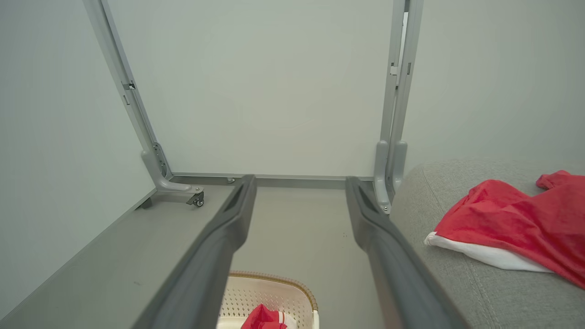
From the lens, the point at (96,298) is about 617 mm away.
Looking through the camera, the point at (123,240) is about 813 mm away.
The point at (384,30) is at a depth of 664 mm.
Seen from the camera, the point at (216,175) lies at a depth of 1028 mm.
The point at (127,31) is at a depth of 777 mm.
The point at (505,123) appears at a camera distance of 703 mm.
From where the picture was taken, the point at (101,126) is about 716 mm away.
